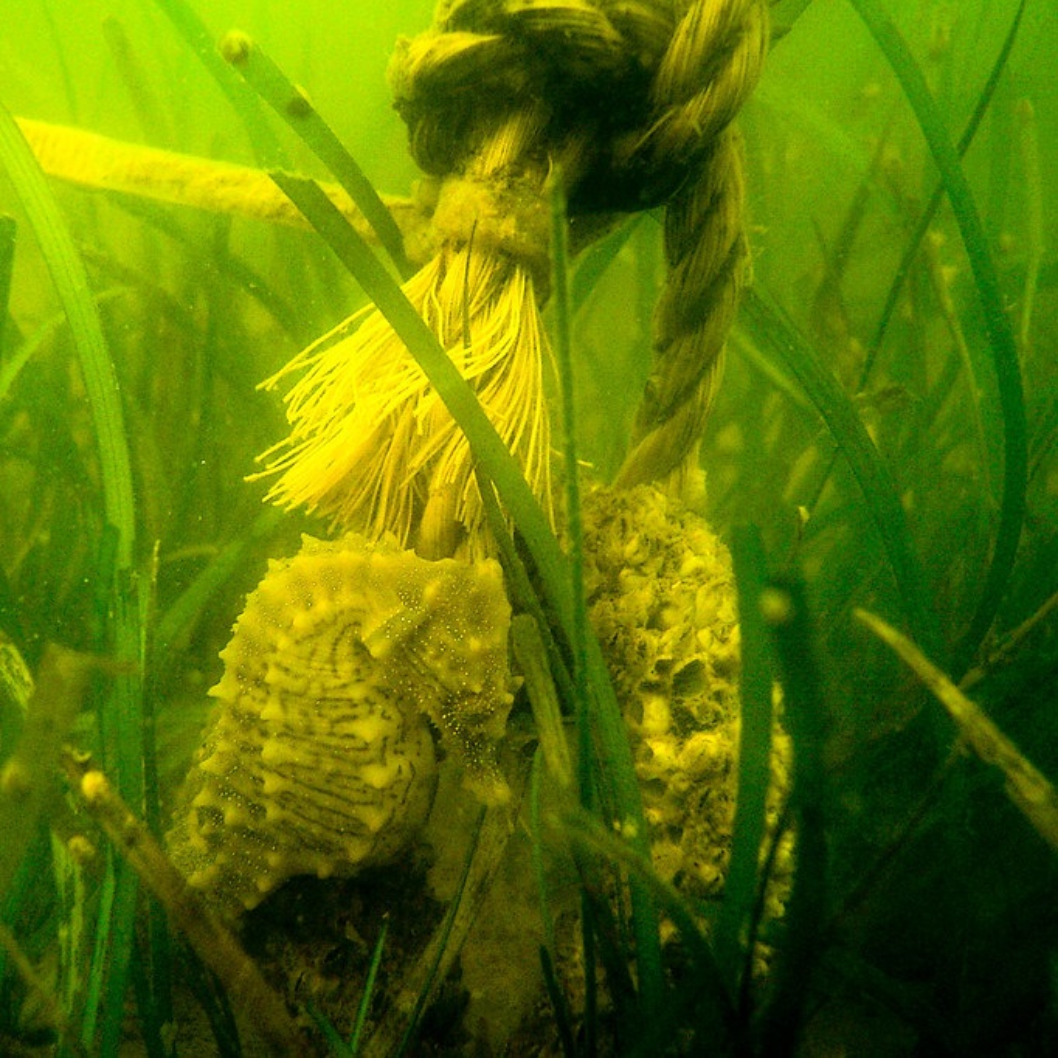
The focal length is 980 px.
Prompt: Compute the real length of the yellow rope fiber tassel located at 393,404.
[A] 0.043 m [B] 0.020 m [C] 0.089 m [D] 0.010 m
Response: [C] 0.089 m

Prompt: What's the z-distance of the yellow rope fiber tassel located at 393,404 from the camera?
[A] 0.192 m [B] 0.095 m
Response: [A] 0.192 m

